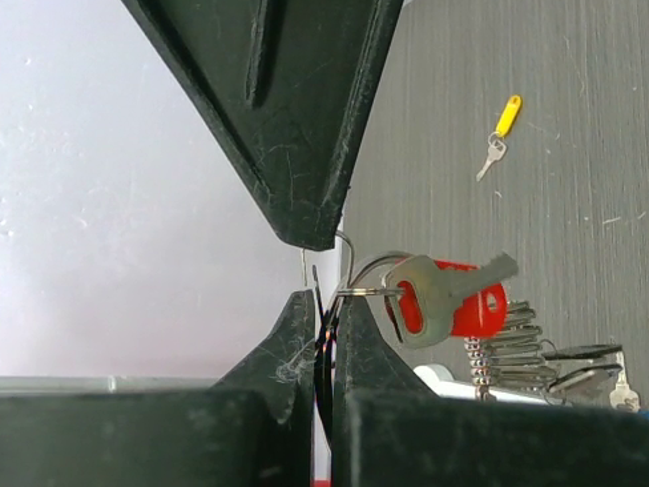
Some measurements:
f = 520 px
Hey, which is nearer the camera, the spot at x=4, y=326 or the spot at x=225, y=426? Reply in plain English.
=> Comparing how far the spot at x=4, y=326 and the spot at x=225, y=426 are from the camera, the nearer is the spot at x=225, y=426.
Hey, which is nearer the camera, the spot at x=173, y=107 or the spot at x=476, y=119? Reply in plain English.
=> Comparing how far the spot at x=173, y=107 and the spot at x=476, y=119 are from the camera, the nearer is the spot at x=476, y=119.
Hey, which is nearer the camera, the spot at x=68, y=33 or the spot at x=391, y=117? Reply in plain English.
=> Comparing how far the spot at x=68, y=33 and the spot at x=391, y=117 are from the camera, the nearer is the spot at x=68, y=33.
